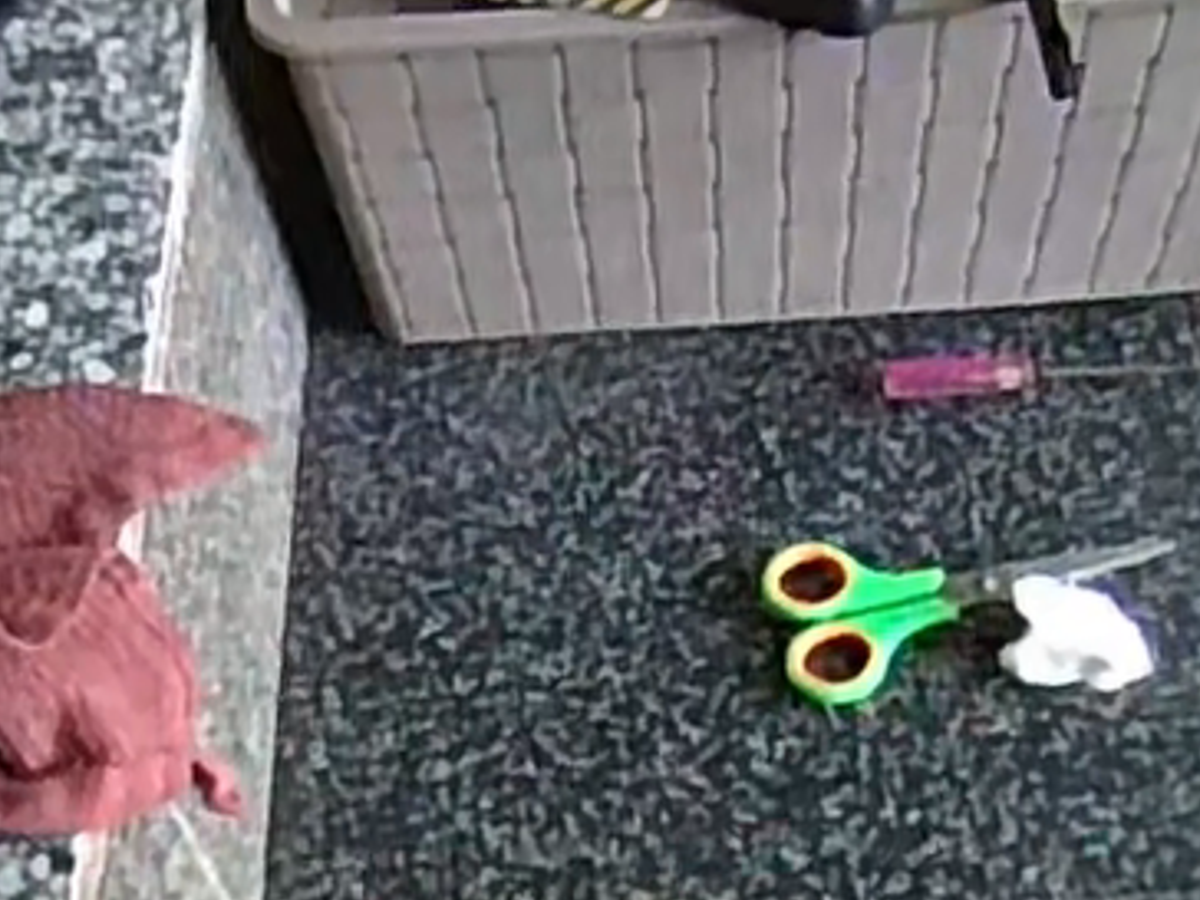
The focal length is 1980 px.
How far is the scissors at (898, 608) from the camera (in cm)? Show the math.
Opposite edges: (767, 559), (1165, 556)
Physical size across the view ~ 14.7 cm
Size in the image = sqrt((1165 - 767)**2 + (559 - 556)**2) = 398 px
Depth = focal length * physical size / size in the image = 1980 * 14.7 / 398 = 73.1 cm
